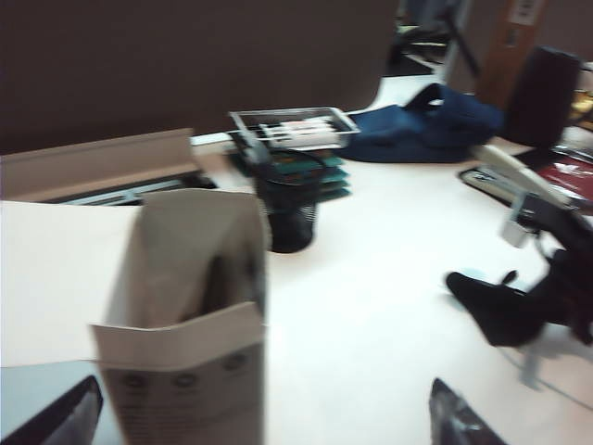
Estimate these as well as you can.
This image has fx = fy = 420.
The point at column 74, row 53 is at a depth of 536 mm.
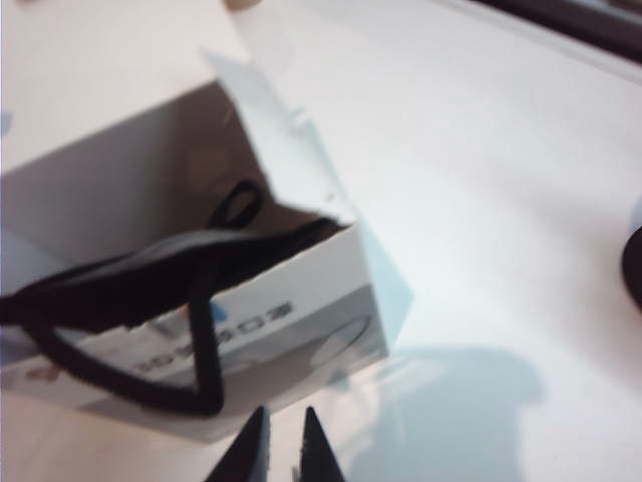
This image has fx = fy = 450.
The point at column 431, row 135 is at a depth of 347 mm.
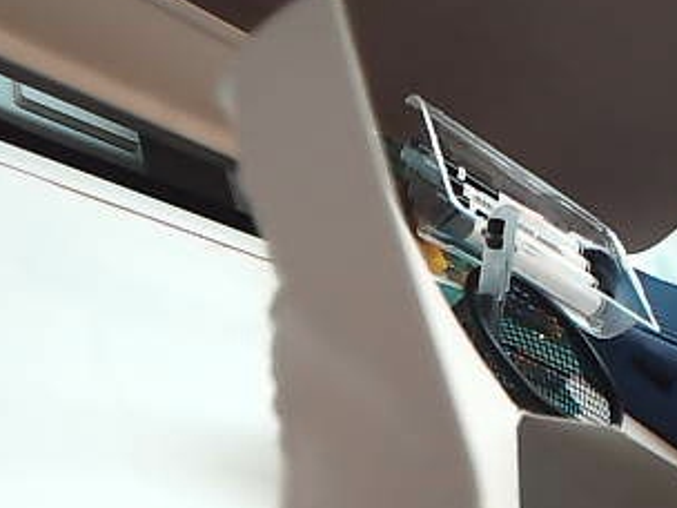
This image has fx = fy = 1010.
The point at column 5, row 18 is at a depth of 502 mm.
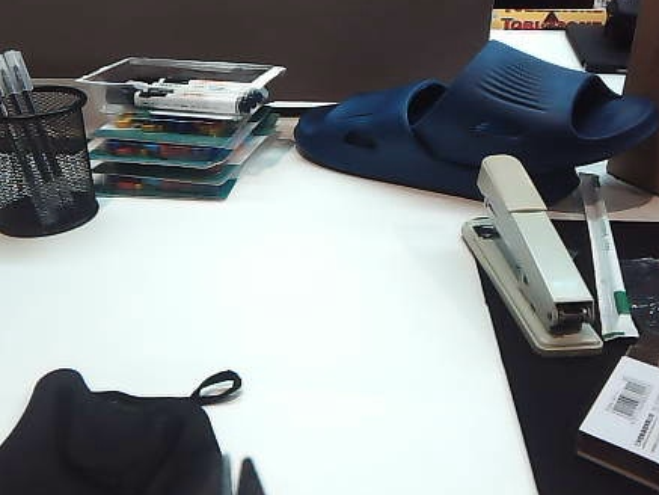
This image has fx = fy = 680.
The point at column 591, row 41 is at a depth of 1071 mm.
